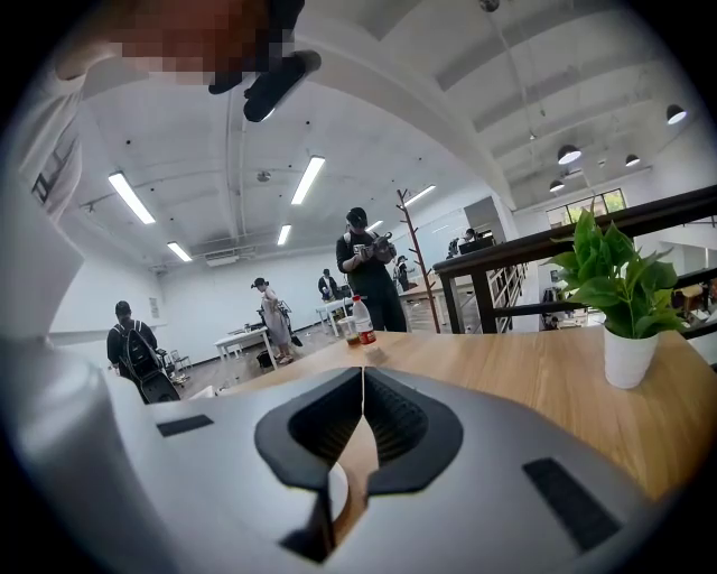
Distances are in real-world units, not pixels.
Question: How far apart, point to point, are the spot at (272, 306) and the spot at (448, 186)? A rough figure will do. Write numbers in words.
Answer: Five hundred seventy-two centimetres

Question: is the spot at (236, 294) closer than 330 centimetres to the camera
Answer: No

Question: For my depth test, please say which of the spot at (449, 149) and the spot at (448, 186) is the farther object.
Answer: The spot at (448, 186)

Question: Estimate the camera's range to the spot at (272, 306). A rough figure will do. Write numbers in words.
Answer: Two hundred eighty centimetres

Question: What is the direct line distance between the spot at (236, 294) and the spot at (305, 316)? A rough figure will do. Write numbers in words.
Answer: Two hundred twenty-nine centimetres

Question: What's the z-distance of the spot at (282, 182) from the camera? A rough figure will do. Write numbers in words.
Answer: Three hundred four centimetres

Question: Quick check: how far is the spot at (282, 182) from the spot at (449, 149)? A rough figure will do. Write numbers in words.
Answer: Three hundred fifteen centimetres

